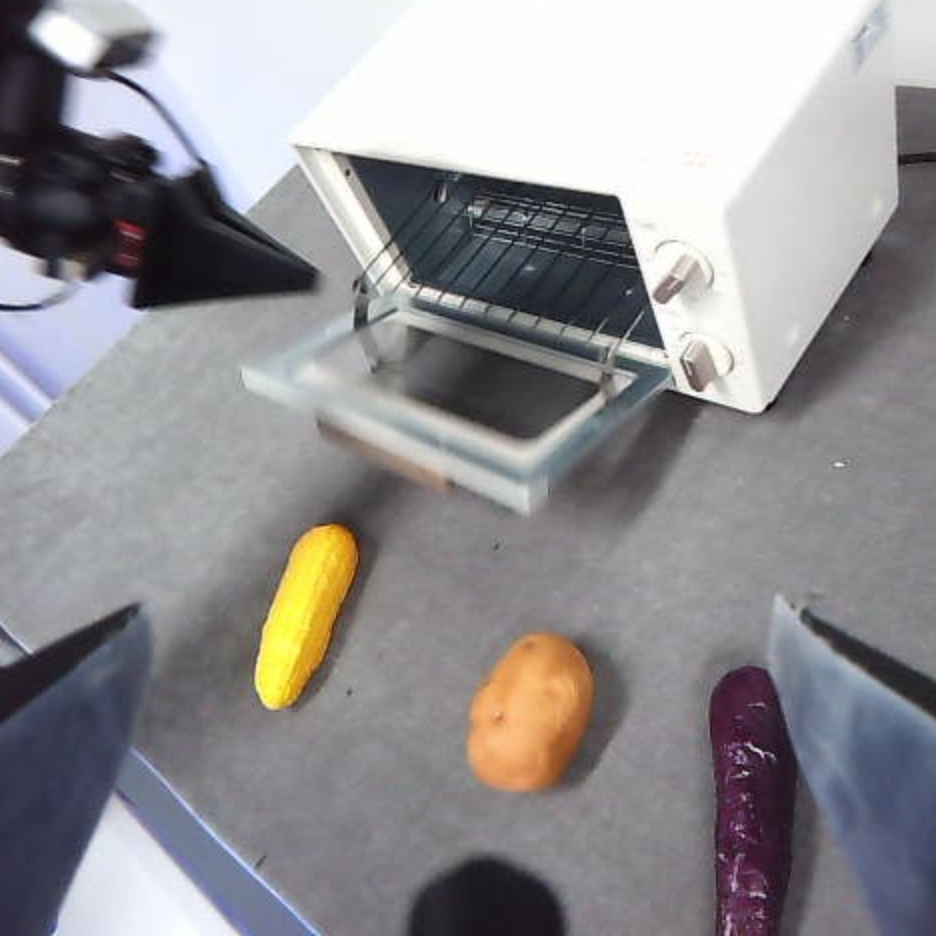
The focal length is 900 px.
> To bring the eggplant to the corn, is the motion to the right or to the left in the image?
left
> In terms of the image's left and right, which way does the potato go to reach the corn?
left
> Is the gripper opening of 0.7in too narrow to fit around the corn? Reply YES or NO.
YES
> Looking at the gripper camera image, is the potato narrower than 2in? Reply YES or NO.
NO
